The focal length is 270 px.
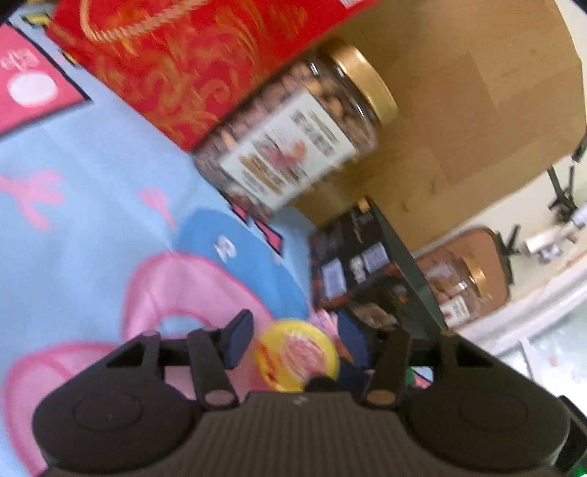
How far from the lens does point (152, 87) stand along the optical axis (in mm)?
152

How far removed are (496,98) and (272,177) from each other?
33.0 cm

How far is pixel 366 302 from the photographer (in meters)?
0.222

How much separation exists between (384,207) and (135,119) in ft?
1.141

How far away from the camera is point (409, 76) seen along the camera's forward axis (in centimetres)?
25.9

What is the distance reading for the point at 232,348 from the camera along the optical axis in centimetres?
9.8

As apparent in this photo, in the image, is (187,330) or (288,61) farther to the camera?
(288,61)

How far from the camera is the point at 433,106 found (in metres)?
0.282

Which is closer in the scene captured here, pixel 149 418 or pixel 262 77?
pixel 149 418

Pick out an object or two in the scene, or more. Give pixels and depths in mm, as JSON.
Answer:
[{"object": "red gift box", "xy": [183, 62], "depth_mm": 143}, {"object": "small yellow-lidded snack cup", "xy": [296, 354], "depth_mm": 140}, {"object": "wooden backboard", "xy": [477, 92], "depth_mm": 256}, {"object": "cashew jar", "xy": [294, 135], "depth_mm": 180}]

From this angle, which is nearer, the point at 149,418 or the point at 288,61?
the point at 149,418

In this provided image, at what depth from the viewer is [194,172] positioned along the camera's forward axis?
0.625 ft

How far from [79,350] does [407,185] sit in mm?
404

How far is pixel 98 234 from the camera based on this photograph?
0.103m

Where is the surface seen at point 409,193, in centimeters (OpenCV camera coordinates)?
(16.3, -8.8, 37.9)

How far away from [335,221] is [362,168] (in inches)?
4.27

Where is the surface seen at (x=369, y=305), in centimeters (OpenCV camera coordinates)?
(5.8, 4.4, 22.3)

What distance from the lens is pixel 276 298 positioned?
197 mm
